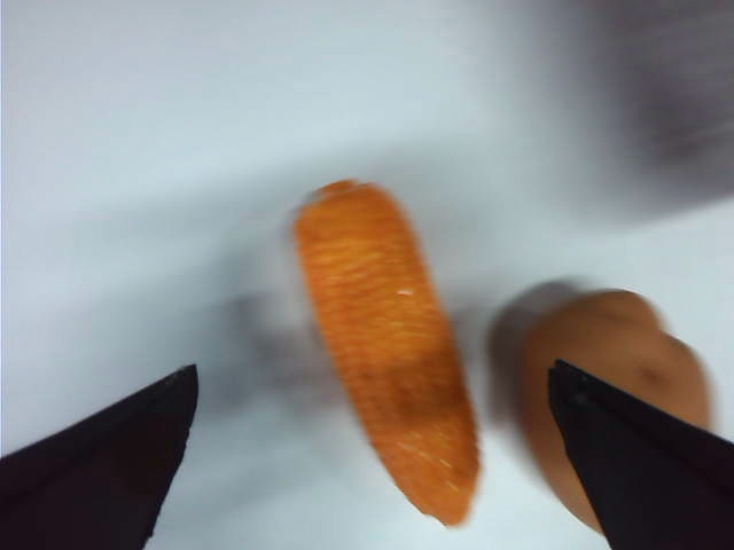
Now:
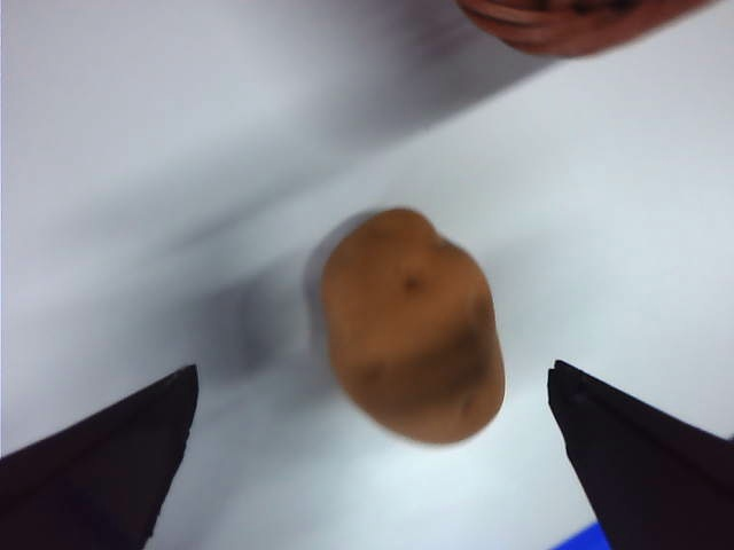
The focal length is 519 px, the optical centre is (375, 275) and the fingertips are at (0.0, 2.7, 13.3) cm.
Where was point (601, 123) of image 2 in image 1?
out of view
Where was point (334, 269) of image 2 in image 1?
[548, 338]
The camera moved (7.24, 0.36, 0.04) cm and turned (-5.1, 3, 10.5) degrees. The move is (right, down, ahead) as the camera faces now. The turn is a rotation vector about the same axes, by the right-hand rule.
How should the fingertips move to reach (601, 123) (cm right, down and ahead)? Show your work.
Same point in image 1: out of view, so can't triangulate
Depth by eye ≈ 26.3 cm
Right of the camera ≈ 11.3 cm
Down from the camera ≈ -7.7 cm
Offset = (right, down, depth) − fingertips = (11.3, -7.7, 26.3) − (0.0, 2.7, 13.3) = (11.3, -10.4, 13.0) cm
Between the fingers? no
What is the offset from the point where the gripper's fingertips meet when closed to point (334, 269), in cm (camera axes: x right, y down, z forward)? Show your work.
Same point in image 1: (548, 338)
Lens distortion: small
Without the rotation = (548, 338) rotated by (5.1, -3, -10.5) degrees = (522, 262)
Disparity in x = 522 − 334 = 188 px
Pixels from centre = 522 − 375 = 147 px
Depth = (focal length × move right − pixels from centre × move ahead) ÷ disparity = (519 × 7.24 − 147 × 0.04) ÷ 188 = (3757.56 − 5.88) ÷ 188 = 3751.68 ÷ 188 = 20.0 cm
Right of the camera = (x − centre x) × depth ÷ focal length = (334 − 375) × 20.0 ÷ 519 = -1.6 cm
Down from the camera = (y − centre y) × depth ÷ focal length = (269 − 275) × 20.0 ÷ 519 = -0.2 cm
Offset = (right, down, depth) − fingertips = (-1.6, -0.2, 20.0) − (0.0, 2.7, 13.3) = (-1.6, -2.9, 6.7) cm
Between the fingers? no
